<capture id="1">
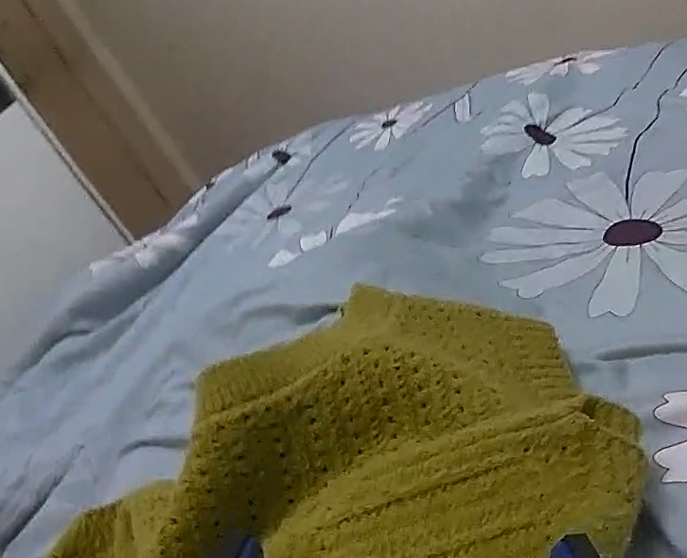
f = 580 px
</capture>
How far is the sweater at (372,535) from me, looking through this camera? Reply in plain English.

About 189 mm from the camera.

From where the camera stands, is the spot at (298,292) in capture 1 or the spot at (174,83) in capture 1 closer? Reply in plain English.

That would be the spot at (298,292) in capture 1.

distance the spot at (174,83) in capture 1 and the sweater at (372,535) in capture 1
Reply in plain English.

Around 3006 mm, point to point.

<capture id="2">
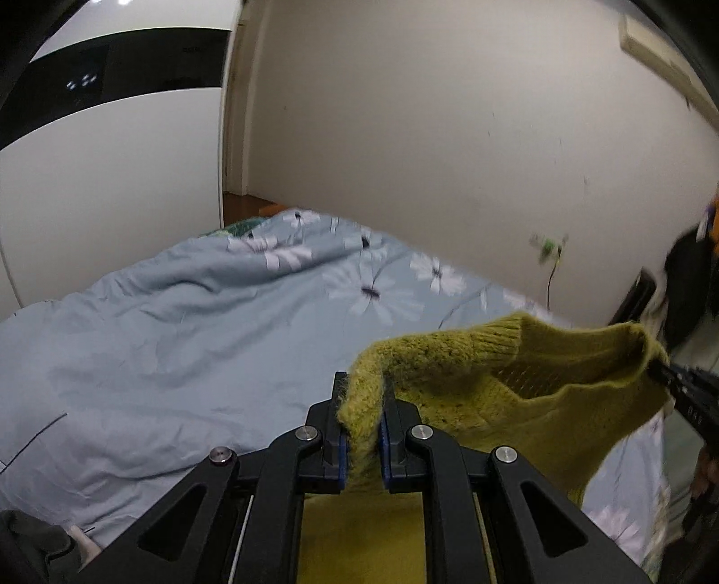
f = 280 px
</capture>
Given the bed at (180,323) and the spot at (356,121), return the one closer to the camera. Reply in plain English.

The bed at (180,323), by the look of it.

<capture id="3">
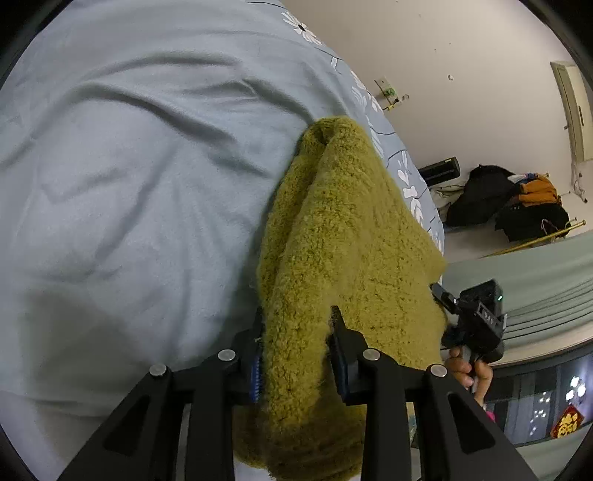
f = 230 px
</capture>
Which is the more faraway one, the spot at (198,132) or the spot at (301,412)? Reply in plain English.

My answer is the spot at (198,132).

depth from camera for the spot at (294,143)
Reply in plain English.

Estimated at 174 mm.

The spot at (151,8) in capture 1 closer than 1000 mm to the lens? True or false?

False

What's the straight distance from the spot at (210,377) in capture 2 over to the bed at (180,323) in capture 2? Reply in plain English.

Just about 121 mm.

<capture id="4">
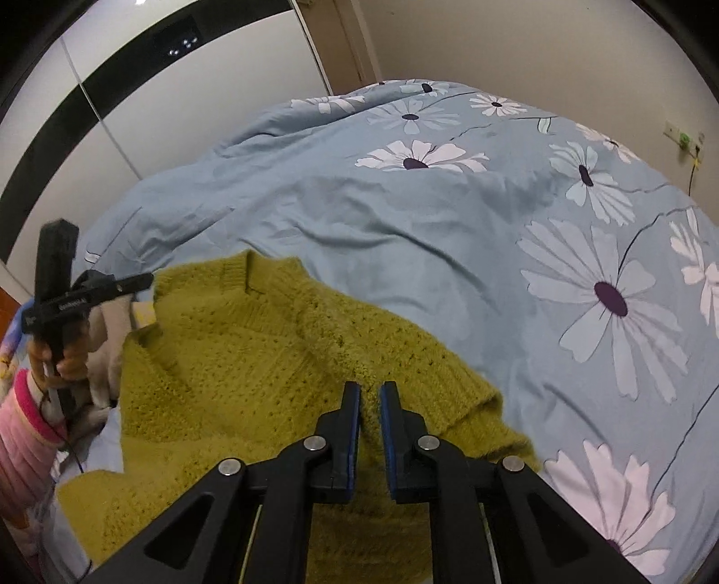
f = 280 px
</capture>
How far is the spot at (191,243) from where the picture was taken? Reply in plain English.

Close to 419 mm.

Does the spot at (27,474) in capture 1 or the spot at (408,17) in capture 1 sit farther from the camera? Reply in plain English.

the spot at (408,17) in capture 1

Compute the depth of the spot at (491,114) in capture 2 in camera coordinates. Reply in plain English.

Looks like 1226 mm.

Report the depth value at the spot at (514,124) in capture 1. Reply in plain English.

About 646 mm.

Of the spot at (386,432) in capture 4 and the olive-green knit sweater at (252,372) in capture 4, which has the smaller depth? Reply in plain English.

I'd say the spot at (386,432) in capture 4.

